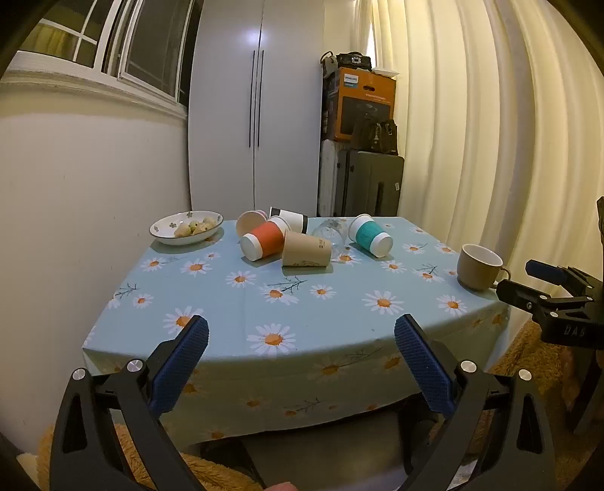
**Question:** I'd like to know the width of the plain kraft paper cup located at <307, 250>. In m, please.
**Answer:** 0.059 m.

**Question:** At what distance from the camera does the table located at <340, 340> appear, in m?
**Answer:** 0.285 m.

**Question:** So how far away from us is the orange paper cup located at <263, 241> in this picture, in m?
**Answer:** 0.447 m.

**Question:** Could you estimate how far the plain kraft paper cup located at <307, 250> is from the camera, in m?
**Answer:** 0.424 m.

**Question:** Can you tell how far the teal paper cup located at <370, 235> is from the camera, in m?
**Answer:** 0.494 m.

